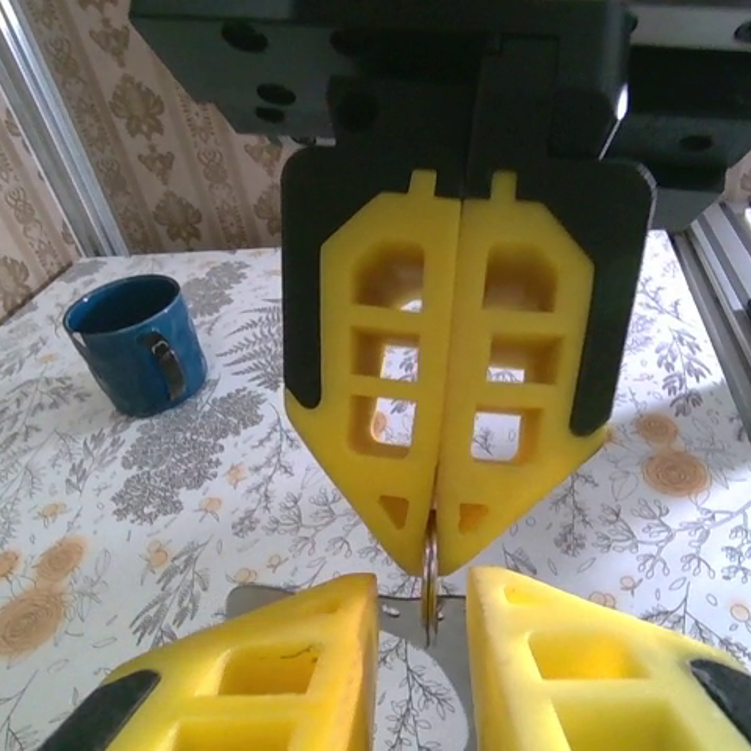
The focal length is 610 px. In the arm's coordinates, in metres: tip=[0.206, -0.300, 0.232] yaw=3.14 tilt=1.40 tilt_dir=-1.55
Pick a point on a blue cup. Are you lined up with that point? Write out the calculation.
Blue cup: at (136, 341)
Going straight down, the gripper lands: below the picture
Error right in the picture ≈ -0.224 m
Error up in the picture ≈ 0.321 m
Picture right, in the arm's axes = (cos(yaw), sin(yaw)) = (cos(3.14), sin(3.14)) = (-1.000, 0.002)
Picture up, in the arm's axes = (-sin(yaw), cos(yaw)) = (-0.002, -1.000)
Move = error right · picture right + error up · picture up = -0.224 · (-1.000, 0.002) + 0.321 · (-0.002, -1.000) = (0.223, -0.321) m
Target = tip + move = (0.206, -0.300) + (0.223, -0.321) = (0.429, -0.621) m
Distance to move = √(0.223² + (-0.321)²) = 0.391 m
Lined up (within 0.02 m)? 0.391 ≥ 0.02, so no
